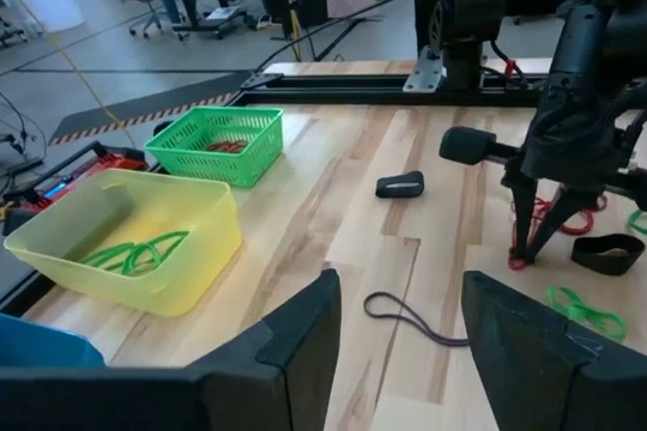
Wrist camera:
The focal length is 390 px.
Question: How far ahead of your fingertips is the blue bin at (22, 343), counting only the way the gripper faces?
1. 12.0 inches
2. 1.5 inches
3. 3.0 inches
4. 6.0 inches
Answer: 4

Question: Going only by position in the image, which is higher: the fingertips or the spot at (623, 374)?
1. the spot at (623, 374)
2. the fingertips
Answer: 2

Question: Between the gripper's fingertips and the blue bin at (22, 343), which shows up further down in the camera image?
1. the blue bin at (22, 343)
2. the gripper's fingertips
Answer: 1

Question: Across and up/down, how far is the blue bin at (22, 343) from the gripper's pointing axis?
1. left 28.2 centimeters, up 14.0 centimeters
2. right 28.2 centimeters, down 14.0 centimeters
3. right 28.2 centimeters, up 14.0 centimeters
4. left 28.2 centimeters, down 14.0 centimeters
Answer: 4

